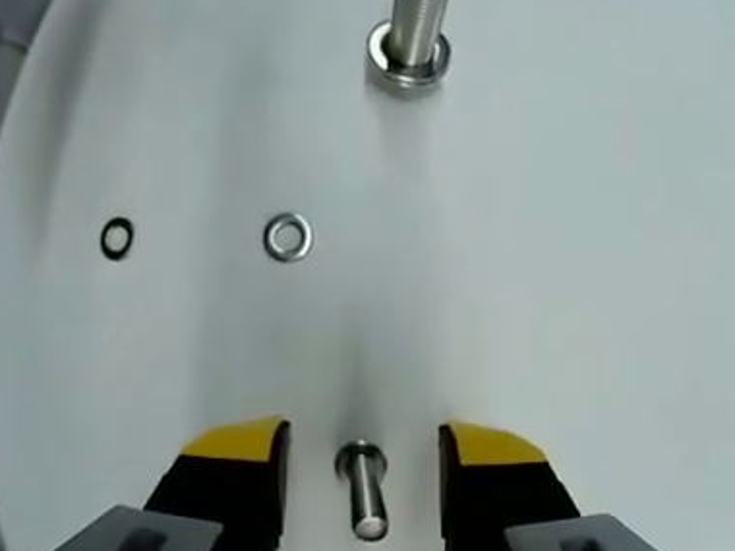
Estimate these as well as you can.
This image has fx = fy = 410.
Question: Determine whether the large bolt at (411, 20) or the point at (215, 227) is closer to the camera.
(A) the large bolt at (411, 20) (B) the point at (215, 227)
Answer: A

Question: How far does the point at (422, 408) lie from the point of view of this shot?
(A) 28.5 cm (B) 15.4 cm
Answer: B

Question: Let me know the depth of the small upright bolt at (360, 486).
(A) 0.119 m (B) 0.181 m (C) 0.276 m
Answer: A

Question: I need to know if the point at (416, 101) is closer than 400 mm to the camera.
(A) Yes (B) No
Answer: A

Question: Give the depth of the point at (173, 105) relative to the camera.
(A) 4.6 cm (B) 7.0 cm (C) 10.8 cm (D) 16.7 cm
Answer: D

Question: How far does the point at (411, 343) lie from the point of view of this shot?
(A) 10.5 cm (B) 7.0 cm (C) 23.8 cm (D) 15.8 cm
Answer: D

